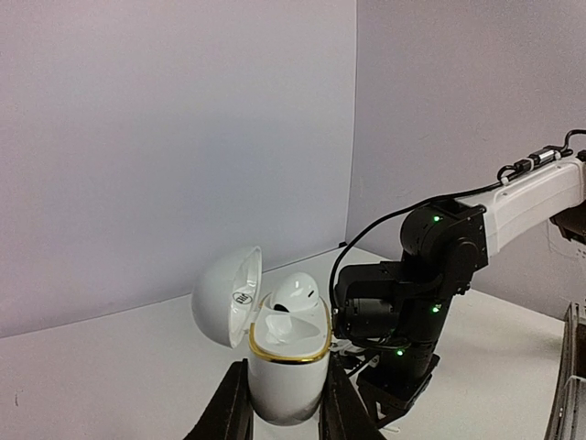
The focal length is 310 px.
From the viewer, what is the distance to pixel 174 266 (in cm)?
65.4

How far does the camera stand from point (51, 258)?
0.466m

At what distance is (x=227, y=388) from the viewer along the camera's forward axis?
2.91 inches

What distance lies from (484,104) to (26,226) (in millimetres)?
1039

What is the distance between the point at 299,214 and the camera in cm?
88.4

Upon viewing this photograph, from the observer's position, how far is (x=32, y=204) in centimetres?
42.6

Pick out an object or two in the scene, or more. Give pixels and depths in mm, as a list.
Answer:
- open white charging case [288, 390]: 70 mm

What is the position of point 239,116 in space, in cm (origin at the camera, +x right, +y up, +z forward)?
(-10.2, 22.1, 68.2)

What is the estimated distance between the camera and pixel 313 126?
0.844 m

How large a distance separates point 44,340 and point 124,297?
0.201 meters

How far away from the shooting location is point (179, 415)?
0.338 m

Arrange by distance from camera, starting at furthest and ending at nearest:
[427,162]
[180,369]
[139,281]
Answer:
[427,162]
[139,281]
[180,369]

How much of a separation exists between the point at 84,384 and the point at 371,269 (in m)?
0.438

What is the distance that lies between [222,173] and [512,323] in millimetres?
736

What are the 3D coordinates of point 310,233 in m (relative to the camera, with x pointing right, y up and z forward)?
(0.081, -0.057, 0.939)

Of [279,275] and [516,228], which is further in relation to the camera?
[279,275]

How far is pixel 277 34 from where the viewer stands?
27.19 inches

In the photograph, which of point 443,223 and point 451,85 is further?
point 451,85
